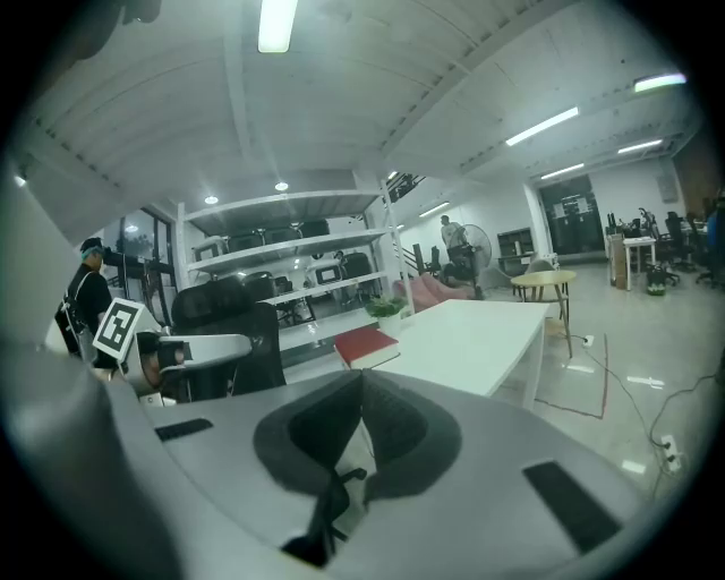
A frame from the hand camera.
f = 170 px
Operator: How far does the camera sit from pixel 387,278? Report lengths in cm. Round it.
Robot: About 215 centimeters from the camera.
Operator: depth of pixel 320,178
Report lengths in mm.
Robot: About 2197 millimeters from the camera.
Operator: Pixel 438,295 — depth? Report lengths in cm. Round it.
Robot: Approximately 216 centimeters.
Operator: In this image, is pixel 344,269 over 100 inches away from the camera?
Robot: no
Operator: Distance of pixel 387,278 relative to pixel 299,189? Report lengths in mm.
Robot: About 1780 millimeters apart.
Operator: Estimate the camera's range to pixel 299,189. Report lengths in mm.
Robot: About 2181 millimeters from the camera.
